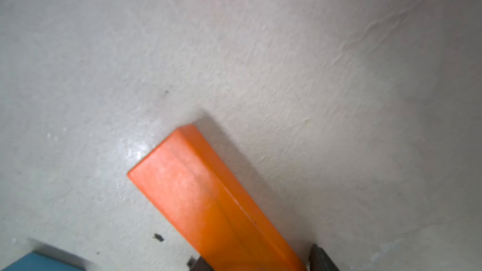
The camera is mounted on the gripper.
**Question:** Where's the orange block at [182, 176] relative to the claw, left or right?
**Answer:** left

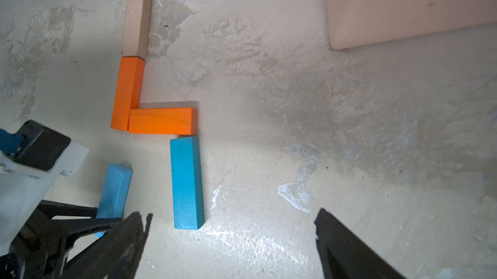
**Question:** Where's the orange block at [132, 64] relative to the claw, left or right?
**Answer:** left

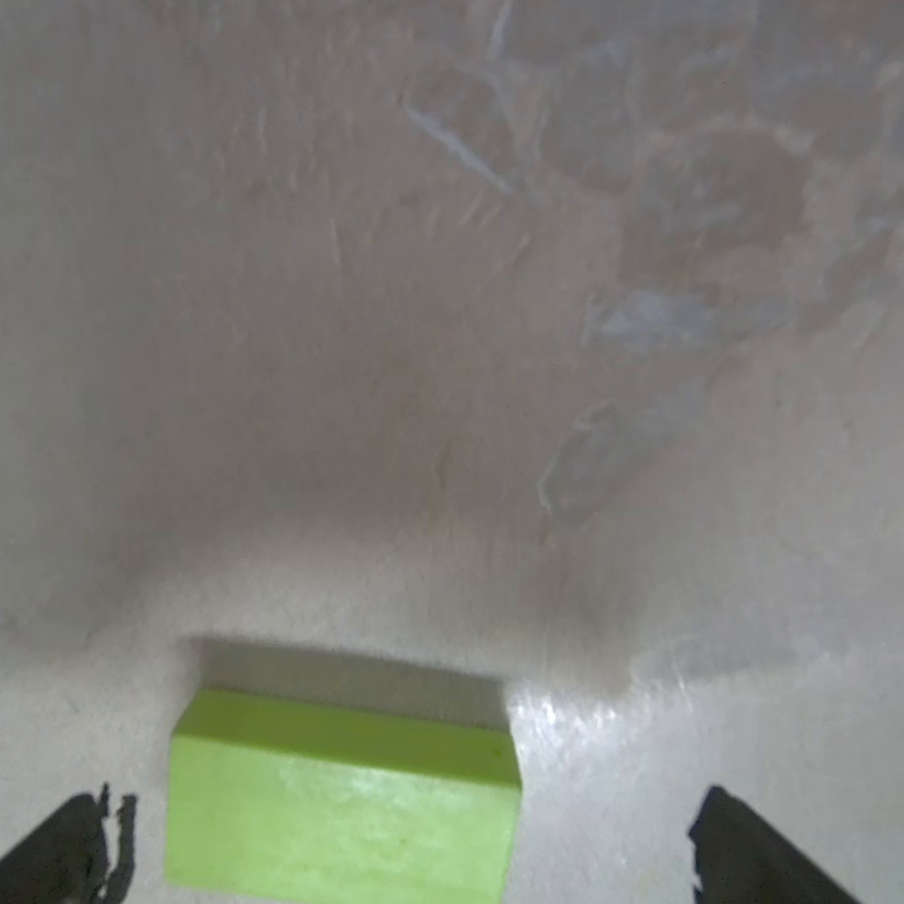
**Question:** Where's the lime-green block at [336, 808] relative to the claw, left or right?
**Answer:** left

